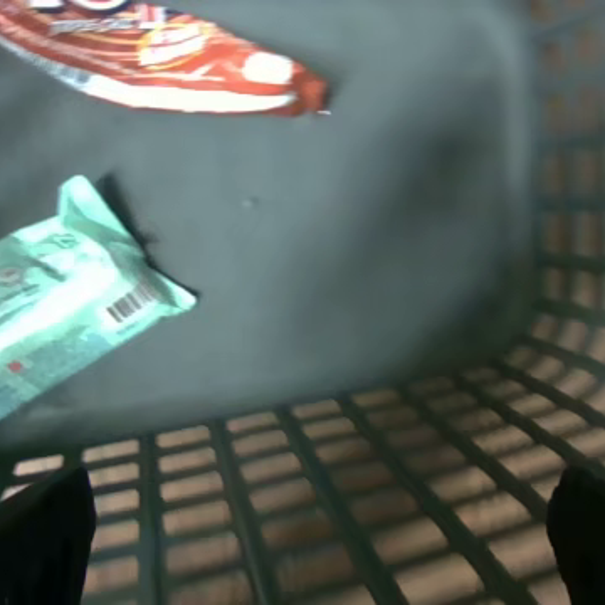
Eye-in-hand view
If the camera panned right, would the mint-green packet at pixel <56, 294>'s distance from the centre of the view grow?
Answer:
yes
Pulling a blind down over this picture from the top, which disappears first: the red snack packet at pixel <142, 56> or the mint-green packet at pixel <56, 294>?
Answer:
the red snack packet
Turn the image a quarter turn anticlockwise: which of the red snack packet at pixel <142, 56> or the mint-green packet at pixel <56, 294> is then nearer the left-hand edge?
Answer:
the red snack packet
